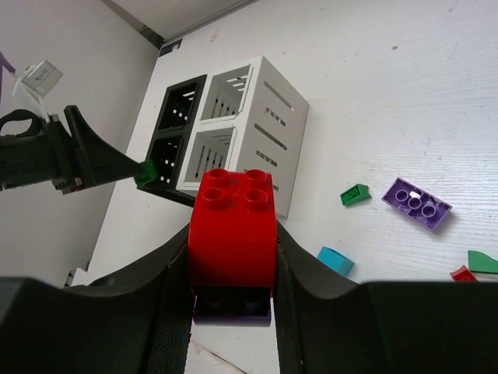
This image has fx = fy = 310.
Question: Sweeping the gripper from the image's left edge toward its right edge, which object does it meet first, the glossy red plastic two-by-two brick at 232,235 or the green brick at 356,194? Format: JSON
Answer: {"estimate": "the glossy red plastic two-by-two brick"}

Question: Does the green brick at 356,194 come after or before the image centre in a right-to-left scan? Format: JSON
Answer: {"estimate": "before"}

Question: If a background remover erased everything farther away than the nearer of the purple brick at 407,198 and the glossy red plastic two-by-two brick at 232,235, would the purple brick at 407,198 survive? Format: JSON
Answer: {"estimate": "no"}

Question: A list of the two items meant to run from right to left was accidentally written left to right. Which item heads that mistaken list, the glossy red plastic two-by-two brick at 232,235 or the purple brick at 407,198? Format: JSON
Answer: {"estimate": "the glossy red plastic two-by-two brick"}

